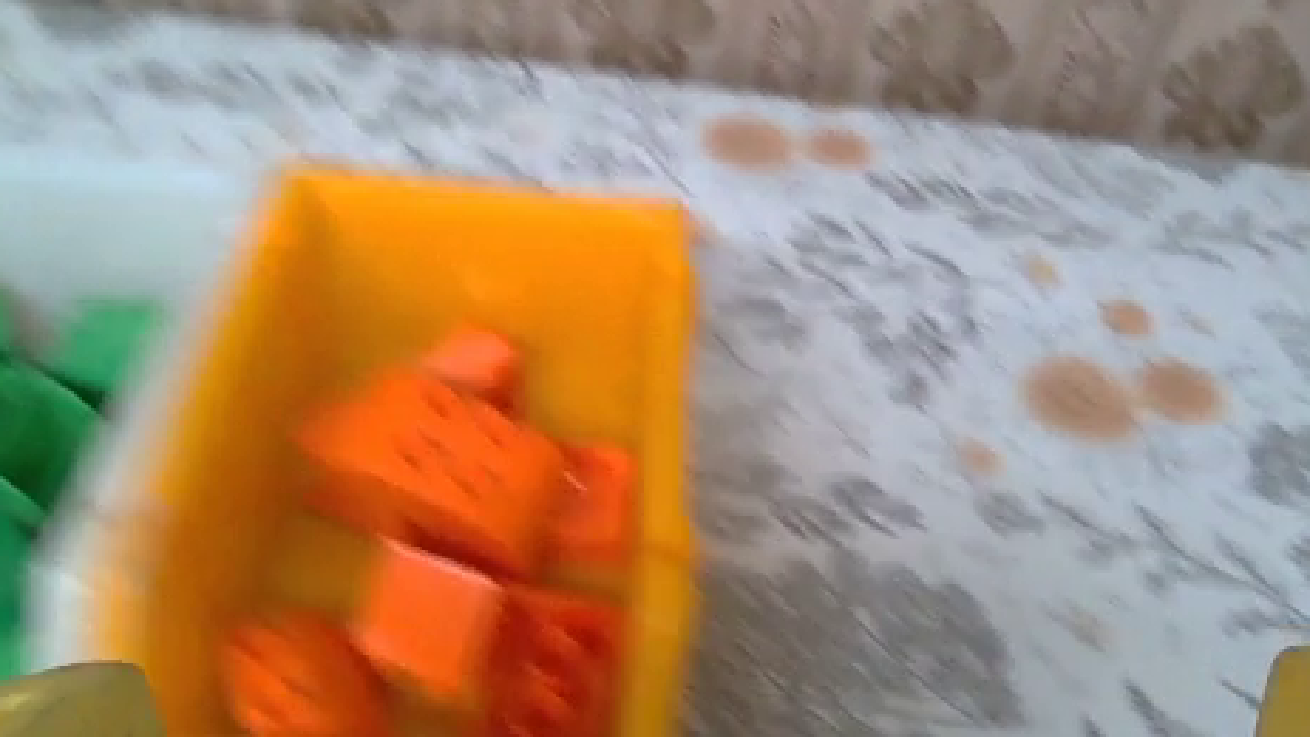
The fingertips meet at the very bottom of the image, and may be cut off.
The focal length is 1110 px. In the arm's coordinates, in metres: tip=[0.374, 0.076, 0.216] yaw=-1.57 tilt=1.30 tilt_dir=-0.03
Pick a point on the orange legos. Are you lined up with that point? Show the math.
Orange legos: at (449, 474)
Spot straight below the gripper: below the image
Gap right in the image ≈ -0.054 m
Gap up in the image ≈ 0.142 m
Image right, in the arm's axes = (cos(yaw), sin(yaw)) = (cos(-1.57), sin(-1.57)) = (0.001, -1.000)
Image up, in the arm's axes = (-sin(yaw), cos(yaw)) = (1.000, 0.001)
Move = gap right · image right + gap up · image up = -0.054 · (0.001, -1.000) + 0.142 · (1.000, 0.001) = (0.142, 0.054) m
Goal = tip + move = (0.374, 0.076) + (0.142, 0.054) = (0.516, 0.130) m
Distance to move = √(0.142² + 0.054²) = 0.152 m
Lined up (within 0.02 m)? 0.152 ≥ 0.02, so no
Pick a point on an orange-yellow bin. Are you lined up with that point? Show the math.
Orange-yellow bin: at (463, 222)
Spot straight below the gripper: below the image
Gap right in the image ≈ -0.058 m
Gap up in the image ≈ 0.208 m
Image right, in the arm's axes = (cos(yaw), sin(yaw)) = (cos(-1.57), sin(-1.57)) = (0.001, -1.000)
Image up, in the arm's axes = (-sin(yaw), cos(yaw)) = (1.000, 0.001)
Move = gap right · image right + gap up · image up = -0.058 · (0.001, -1.000) + 0.208 · (1.000, 0.001) = (0.208, 0.058) m
Goal = tip + move = (0.374, 0.076) + (0.208, 0.058) = (0.582, 0.134) m
Distance to move = √(0.208² + 0.058²) = 0.216 m
Lined up (within 0.02 m)? 0.216 ≥ 0.02, so no
